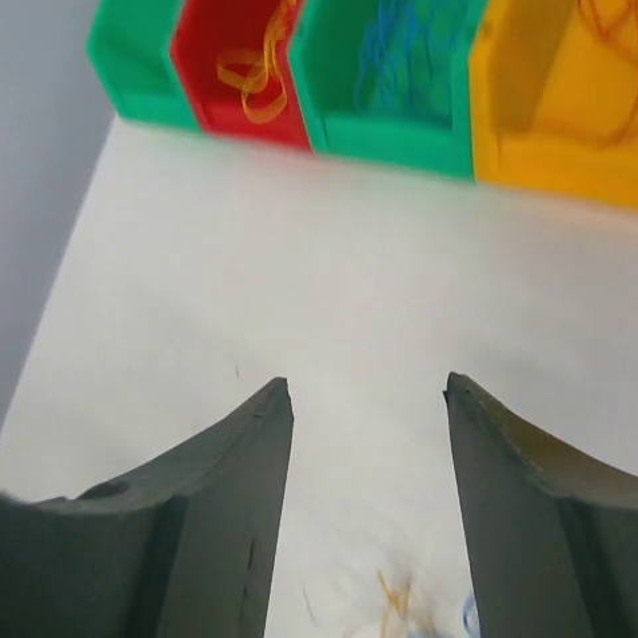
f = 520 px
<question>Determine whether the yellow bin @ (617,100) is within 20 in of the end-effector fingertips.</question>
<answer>Yes</answer>
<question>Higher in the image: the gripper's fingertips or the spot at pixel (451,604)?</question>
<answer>The gripper's fingertips</answer>
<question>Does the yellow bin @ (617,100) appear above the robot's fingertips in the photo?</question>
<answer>Yes</answer>
